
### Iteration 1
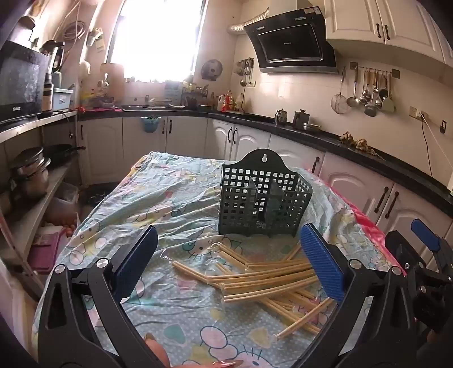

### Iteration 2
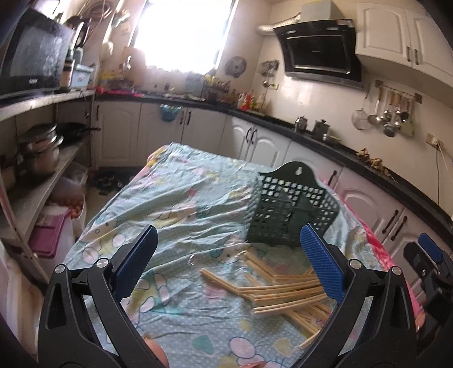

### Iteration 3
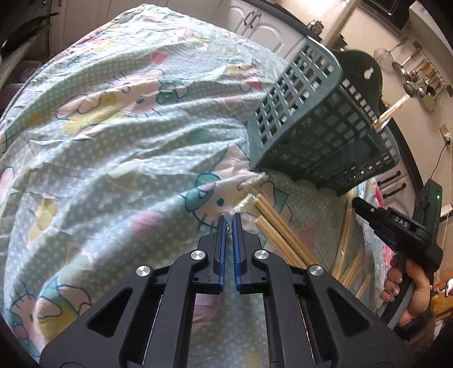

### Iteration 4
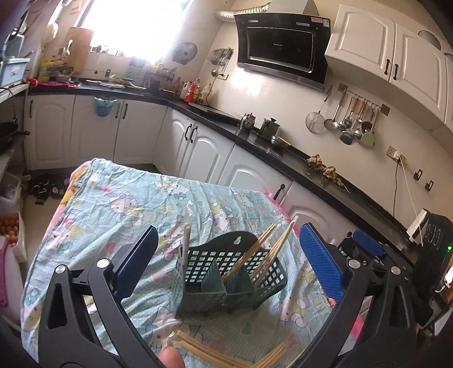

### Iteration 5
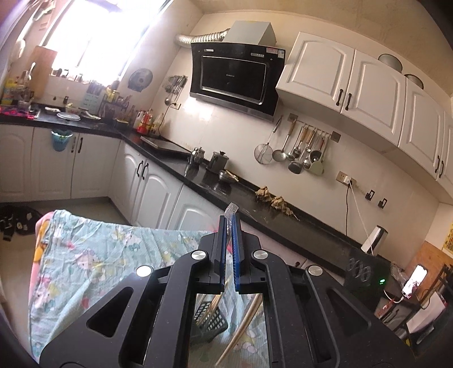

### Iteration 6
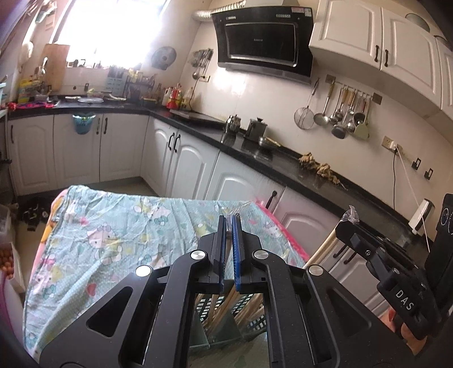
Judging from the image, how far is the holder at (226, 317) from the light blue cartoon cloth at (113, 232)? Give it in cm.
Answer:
~33.9 centimeters
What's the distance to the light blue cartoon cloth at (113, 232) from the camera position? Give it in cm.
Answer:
~36.5 centimeters
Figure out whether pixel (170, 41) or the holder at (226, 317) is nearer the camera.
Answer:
the holder at (226, 317)
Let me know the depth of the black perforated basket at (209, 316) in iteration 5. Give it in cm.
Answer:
~30.9 centimeters
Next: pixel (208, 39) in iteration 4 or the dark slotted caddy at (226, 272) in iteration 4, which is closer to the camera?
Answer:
the dark slotted caddy at (226, 272) in iteration 4
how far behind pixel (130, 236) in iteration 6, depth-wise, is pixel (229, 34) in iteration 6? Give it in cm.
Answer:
~72.9 centimeters
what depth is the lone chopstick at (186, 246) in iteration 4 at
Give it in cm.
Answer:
~19.8 centimeters
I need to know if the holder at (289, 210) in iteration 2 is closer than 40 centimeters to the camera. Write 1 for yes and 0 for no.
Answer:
1
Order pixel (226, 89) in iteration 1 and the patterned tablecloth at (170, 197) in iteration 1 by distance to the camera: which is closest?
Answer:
the patterned tablecloth at (170, 197) in iteration 1
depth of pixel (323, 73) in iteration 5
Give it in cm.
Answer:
~84.6 centimeters
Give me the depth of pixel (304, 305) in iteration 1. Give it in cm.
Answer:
~19.2 centimeters
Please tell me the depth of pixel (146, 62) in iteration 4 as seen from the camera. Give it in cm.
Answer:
~139.8 centimeters
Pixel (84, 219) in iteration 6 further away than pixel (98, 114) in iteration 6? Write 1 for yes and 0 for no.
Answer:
0
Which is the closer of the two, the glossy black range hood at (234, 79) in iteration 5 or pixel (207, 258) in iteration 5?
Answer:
pixel (207, 258) in iteration 5
